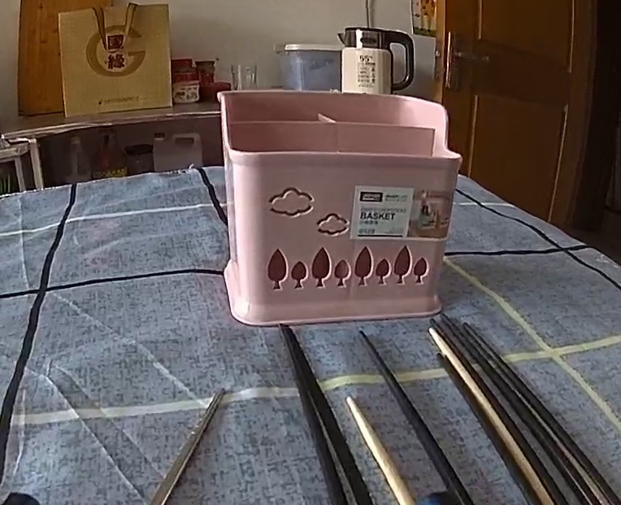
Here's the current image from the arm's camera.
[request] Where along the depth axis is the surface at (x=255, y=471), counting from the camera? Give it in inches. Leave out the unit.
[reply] 8
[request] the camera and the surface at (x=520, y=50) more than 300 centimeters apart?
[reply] nope
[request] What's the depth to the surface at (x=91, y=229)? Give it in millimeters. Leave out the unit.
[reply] 456
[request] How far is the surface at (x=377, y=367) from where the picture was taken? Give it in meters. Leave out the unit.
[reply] 0.28
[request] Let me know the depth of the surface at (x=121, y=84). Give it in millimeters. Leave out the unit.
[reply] 1299
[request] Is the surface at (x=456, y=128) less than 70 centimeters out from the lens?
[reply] nope
